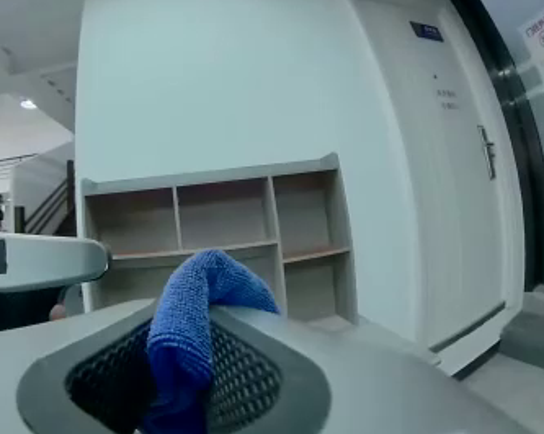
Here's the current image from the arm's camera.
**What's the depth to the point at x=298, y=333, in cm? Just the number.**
8.9

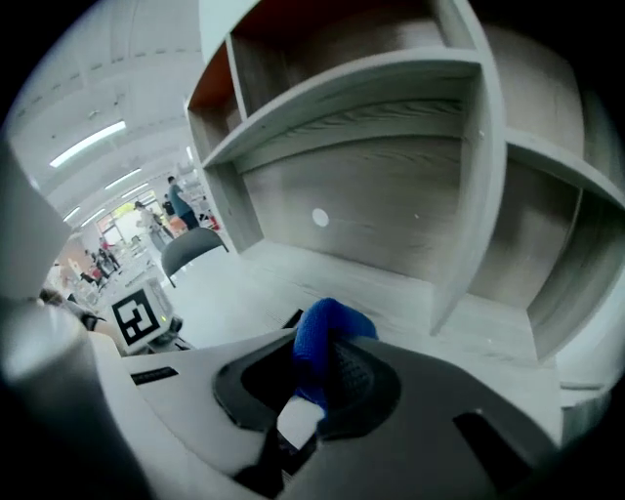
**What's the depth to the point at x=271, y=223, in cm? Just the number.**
53.4

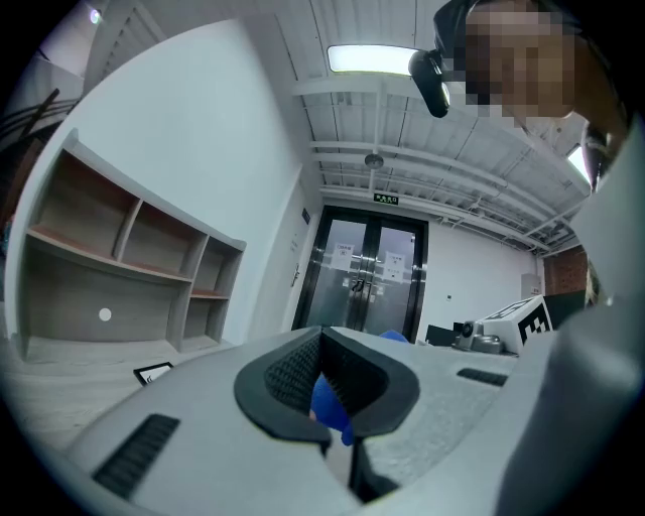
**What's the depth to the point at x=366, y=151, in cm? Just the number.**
160.4

